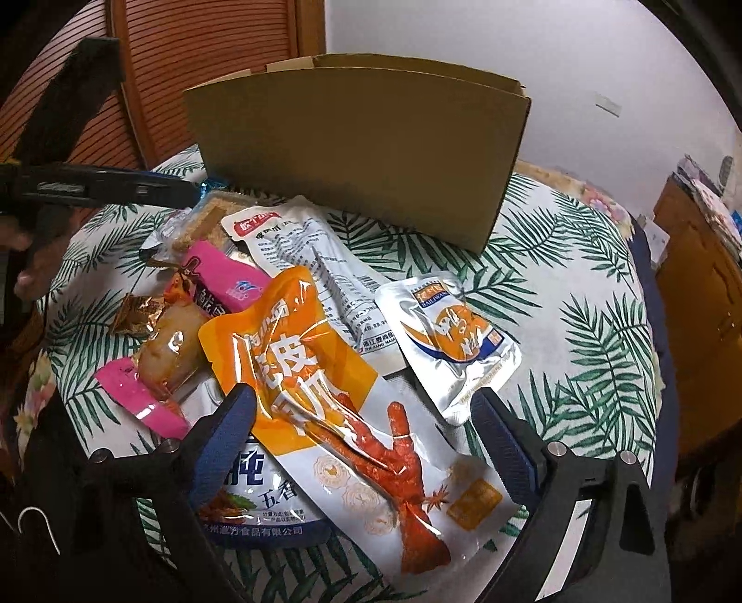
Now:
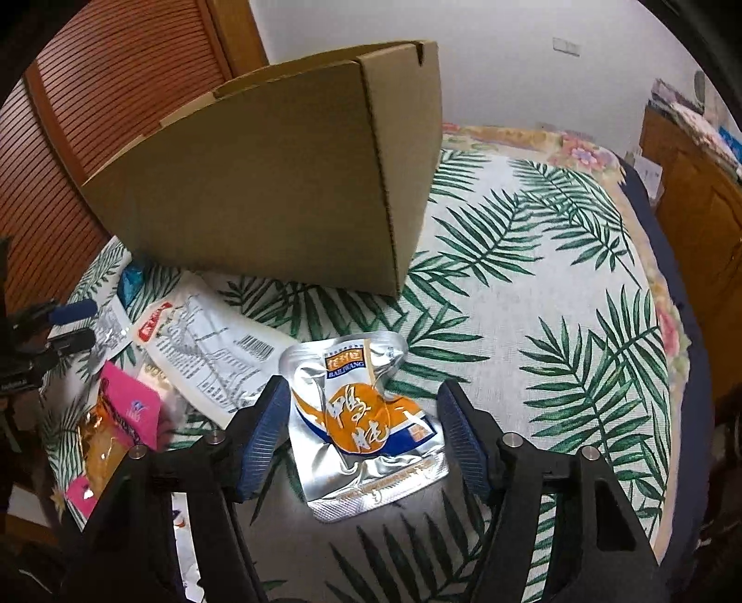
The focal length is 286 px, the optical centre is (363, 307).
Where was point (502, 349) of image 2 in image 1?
[549, 304]
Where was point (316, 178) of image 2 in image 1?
[470, 152]
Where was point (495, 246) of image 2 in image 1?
[542, 243]
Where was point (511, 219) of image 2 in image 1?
[552, 230]
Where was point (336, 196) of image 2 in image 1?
[478, 169]
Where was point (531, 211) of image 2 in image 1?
[565, 228]
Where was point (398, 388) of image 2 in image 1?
[486, 308]
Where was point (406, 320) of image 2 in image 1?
[487, 271]
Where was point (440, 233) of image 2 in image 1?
[505, 224]
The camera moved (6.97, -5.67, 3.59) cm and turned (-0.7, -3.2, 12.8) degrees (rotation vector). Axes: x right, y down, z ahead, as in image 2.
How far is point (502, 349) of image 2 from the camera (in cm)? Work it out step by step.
Match in image 1: (549, 304)
Lens distortion: too large to triangulate
Estimated depth ≈ 13.2 cm
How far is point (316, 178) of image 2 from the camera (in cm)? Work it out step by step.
Match in image 1: (470, 152)
Lens distortion: too large to triangulate
Estimated depth ≈ 10.6 cm
